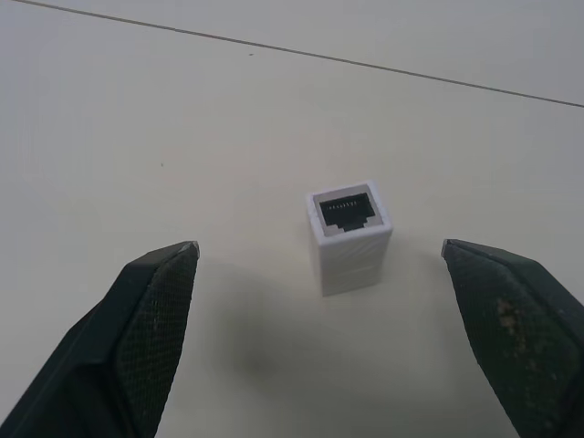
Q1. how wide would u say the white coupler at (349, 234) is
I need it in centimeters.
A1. Approximately 2.2 cm.

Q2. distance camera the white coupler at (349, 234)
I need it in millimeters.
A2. Approximately 98 mm.

